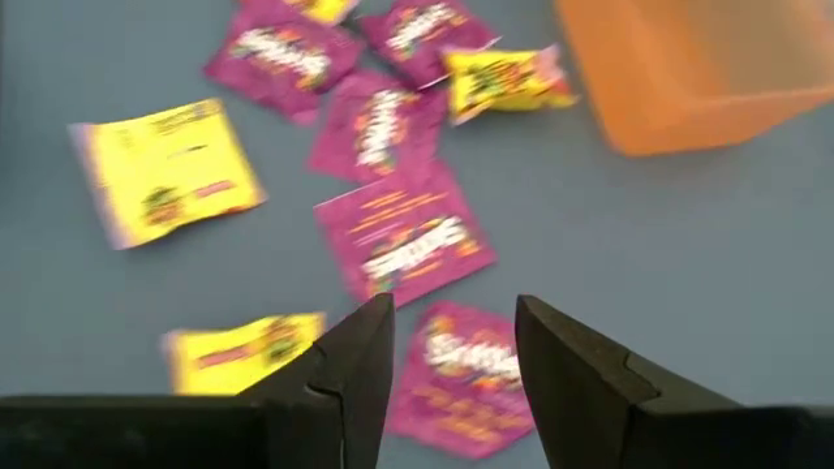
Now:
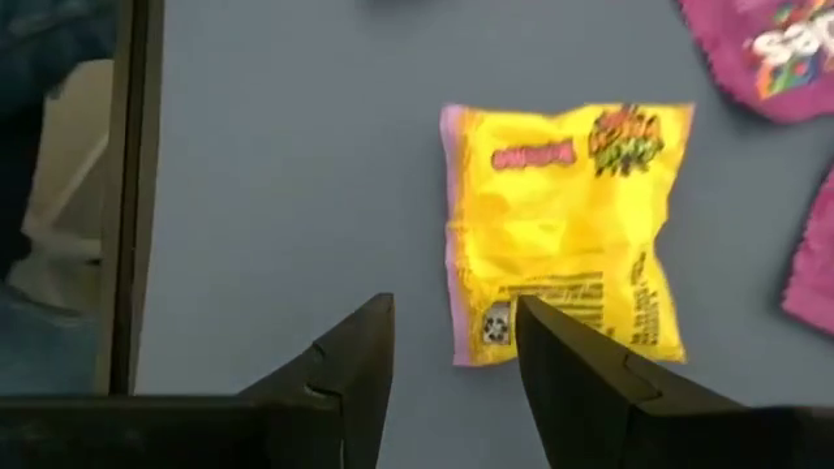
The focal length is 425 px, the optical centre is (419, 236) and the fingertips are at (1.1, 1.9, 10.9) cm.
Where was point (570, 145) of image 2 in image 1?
[247, 347]
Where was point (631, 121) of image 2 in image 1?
[282, 328]
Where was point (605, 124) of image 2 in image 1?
[268, 331]
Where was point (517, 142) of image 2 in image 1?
[213, 349]
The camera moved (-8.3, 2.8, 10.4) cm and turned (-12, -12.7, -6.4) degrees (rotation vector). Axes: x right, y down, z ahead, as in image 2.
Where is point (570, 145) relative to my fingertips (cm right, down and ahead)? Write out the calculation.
Match in image 1: (247, 347)
Lens distortion: small
Without the rotation = (247, 347) rotated by (12, 12.7, 6.4) degrees = (347, 239)
Parallax in x = 347 − 570 = -223 px
Pixels from centre = 347 − 419 = -72 px
Depth = (focal length × move right − pixels from centre × move ahead) / parallax = (425 × (-8.3) − (-72) × 10.4) / (-223) = (-3527.5 − (-748.8)) / (-223) = -2778.7 / (-223) = 12.5 cm
Right of the camera = (x − centre x) × depth / focal length = (570 − 419) × 12.5 / 425 = 4.4 cm
Down from the camera = (y − centre y) × depth / focal length = (145 − 236) × 12.5 / 425 = -2.7 cm
Offset = (right, down, depth) − fingertips = (4.4, -2.7, 12.5) − (1.1, 1.9, 10.9) = (3.3, -4.6, 1.6) cm
Between the fingers? no
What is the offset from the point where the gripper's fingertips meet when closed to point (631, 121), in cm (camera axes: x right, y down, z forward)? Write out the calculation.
Match in image 1: (282, 328)
Lens distortion: small
Without the rotation = (282, 328) rotated by (12, 12.7, 6.4) degrees = (378, 226)
Parallax in x = 378 − 631 = -253 px
Pixels from centre = 378 − 419 = -41 px
Depth = (focal length × move right − pixels from centre × move ahead) / parallax = (425 × (-8.3) − (-41) × 10.4) / (-253) = (-3527.5 − (-426.4)) / (-253) = -3101.1 / (-253) = 12.3 cm
Right of the camera = (x − centre x) × depth / focal length = (631 − 419) × 12.3 / 425 = 6.1 cm
Down from the camera = (y − centre y) × depth / focal length = (121 − 236) × 12.3 / 425 = -3.3 cm
Offset = (right, down, depth) − fingertips = (6.1, -3.3, 12.3) − (1.1, 1.9, 10.9) = (5.0, -5.2, 1.4) cm
Between the fingers? no
